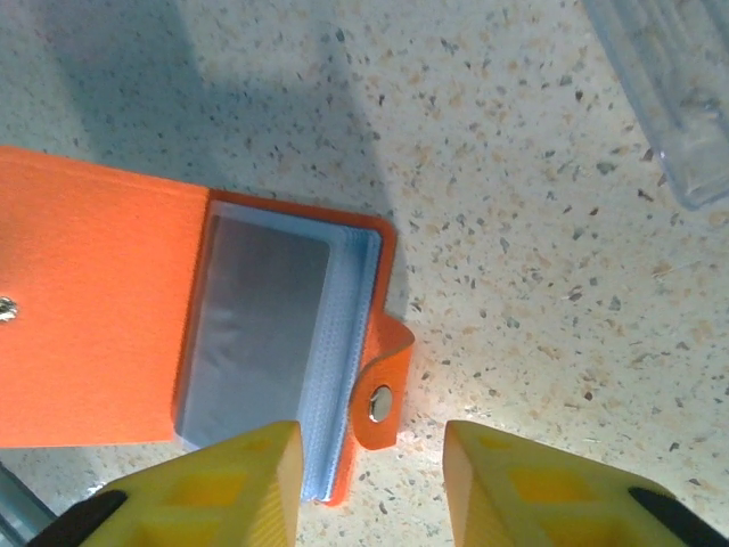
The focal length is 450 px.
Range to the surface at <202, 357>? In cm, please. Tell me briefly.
Maybe 16.7 centimeters.
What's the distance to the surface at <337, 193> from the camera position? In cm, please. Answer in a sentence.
It's roughly 15.5 centimeters from the lens.
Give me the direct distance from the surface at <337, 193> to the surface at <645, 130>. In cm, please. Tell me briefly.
Just about 9.2 centimeters.
